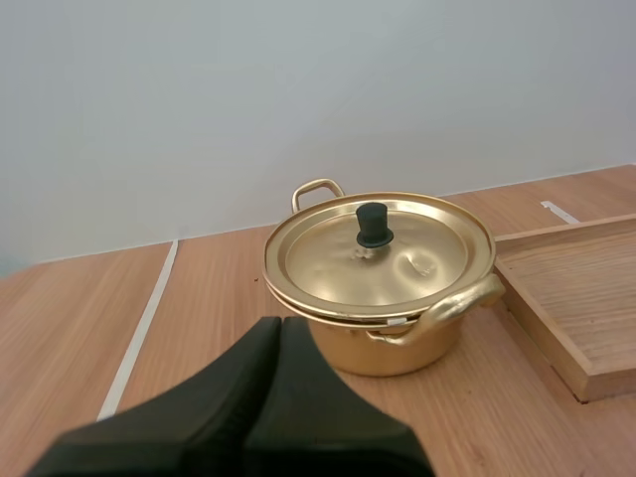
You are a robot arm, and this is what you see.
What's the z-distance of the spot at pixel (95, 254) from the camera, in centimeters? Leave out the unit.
48.7

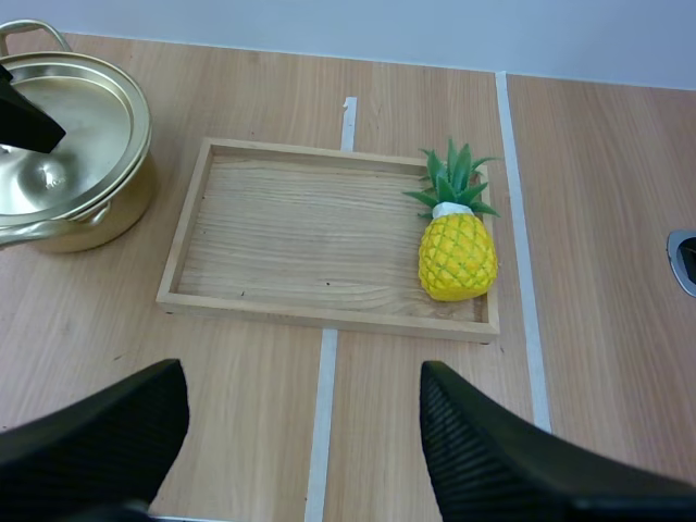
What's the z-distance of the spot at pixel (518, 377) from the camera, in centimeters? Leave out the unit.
33.0

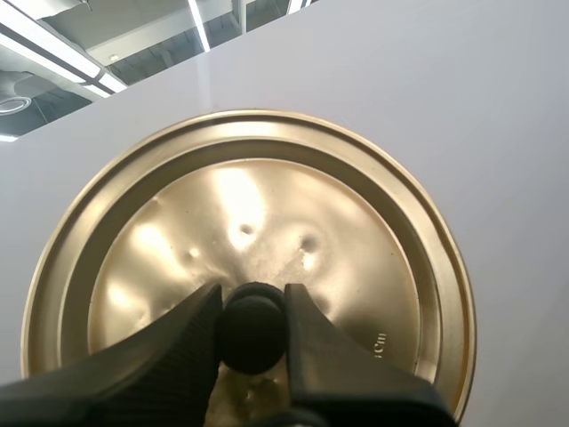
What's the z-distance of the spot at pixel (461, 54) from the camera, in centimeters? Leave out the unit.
38.2

